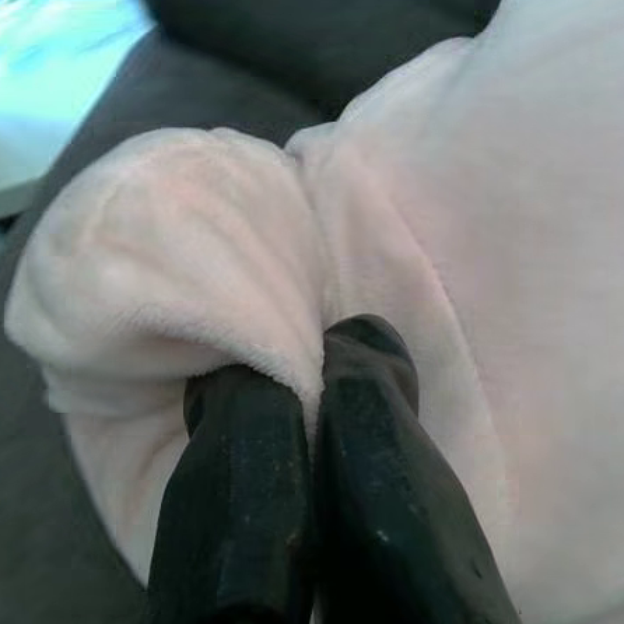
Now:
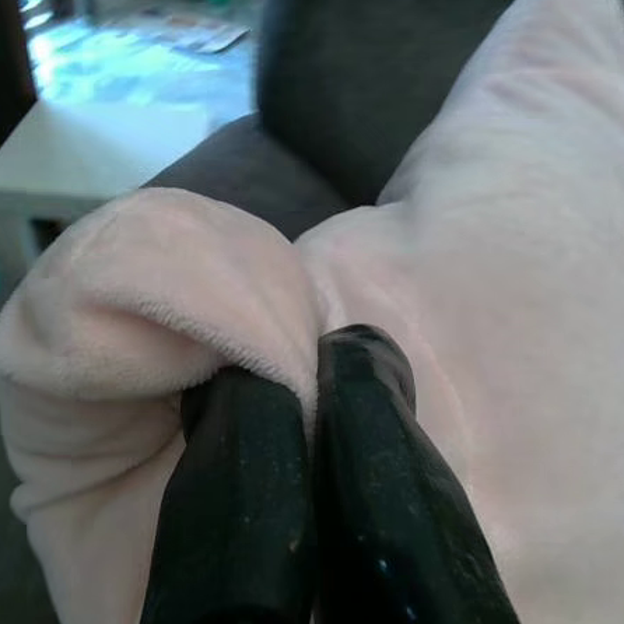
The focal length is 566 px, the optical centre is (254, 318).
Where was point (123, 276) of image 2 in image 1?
moved
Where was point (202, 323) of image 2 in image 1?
moved
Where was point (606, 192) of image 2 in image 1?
out of view
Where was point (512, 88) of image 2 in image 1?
out of view
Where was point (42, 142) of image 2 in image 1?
out of view
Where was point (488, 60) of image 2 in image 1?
out of view
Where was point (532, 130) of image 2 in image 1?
out of view
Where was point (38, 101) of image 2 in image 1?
out of view
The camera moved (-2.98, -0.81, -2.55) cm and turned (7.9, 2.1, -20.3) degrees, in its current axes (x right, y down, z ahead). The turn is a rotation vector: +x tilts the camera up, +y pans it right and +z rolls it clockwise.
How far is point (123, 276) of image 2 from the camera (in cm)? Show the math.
Match in image 1: it moved, so can't triangulate
Depth by eye ≈ 7.8 cm
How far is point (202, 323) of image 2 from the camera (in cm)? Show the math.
Match in image 1: it moved, so can't triangulate
Depth by eye ≈ 7.4 cm
